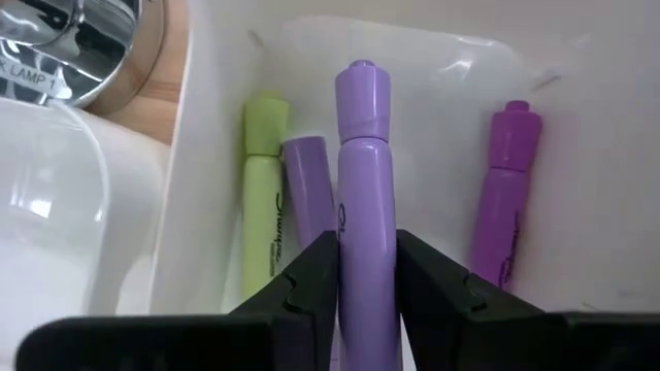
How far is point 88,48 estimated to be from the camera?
14.7 centimetres

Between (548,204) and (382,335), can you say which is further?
(548,204)

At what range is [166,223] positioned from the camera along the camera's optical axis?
0.345ft

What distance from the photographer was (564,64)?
135 millimetres

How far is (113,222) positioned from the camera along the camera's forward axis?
0.083 metres

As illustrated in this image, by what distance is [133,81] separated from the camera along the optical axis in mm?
157

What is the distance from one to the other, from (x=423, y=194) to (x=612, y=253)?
0.254 feet

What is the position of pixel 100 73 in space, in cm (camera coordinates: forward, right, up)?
(14.8, -10.5, 5.0)

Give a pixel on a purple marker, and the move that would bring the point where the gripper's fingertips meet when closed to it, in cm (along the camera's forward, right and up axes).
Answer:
(365, 196), offset (-1.7, -0.2, 1.6)

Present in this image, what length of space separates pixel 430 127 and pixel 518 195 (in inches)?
1.82

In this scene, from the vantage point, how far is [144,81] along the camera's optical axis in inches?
6.33

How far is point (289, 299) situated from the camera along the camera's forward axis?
6.2 cm

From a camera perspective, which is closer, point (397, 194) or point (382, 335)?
point (382, 335)

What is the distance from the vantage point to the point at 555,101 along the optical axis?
0.136 m

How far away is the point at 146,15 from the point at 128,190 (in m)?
0.105

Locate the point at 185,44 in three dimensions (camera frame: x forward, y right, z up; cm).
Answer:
(16.2, -7.4, 6.9)

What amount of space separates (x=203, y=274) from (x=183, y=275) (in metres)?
0.016

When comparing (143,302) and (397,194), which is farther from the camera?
(397,194)
